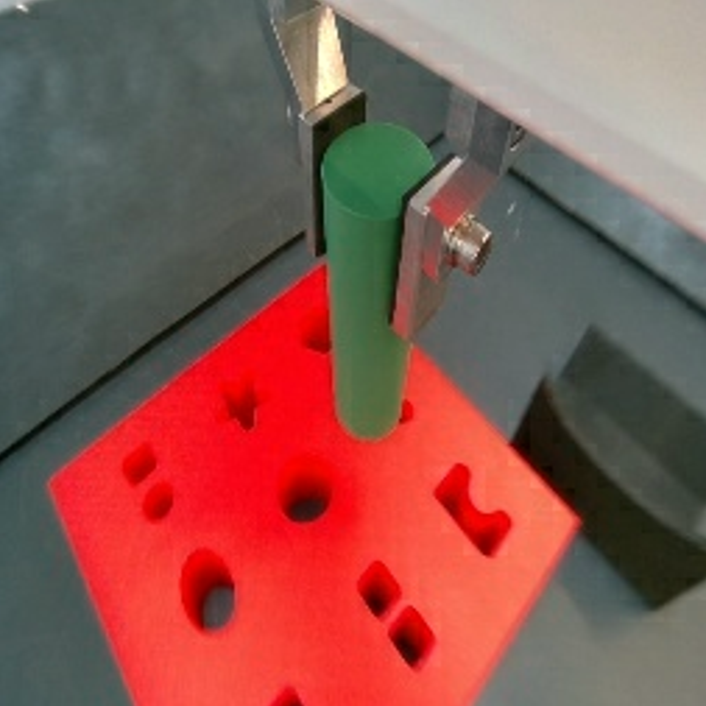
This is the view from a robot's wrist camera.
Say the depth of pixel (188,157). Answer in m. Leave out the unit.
0.382

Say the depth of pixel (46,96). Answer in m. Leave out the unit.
0.325

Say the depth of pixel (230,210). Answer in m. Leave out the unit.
0.404

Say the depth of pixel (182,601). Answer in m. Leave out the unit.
0.233

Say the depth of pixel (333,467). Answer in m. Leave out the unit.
0.272

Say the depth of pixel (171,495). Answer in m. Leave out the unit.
0.267

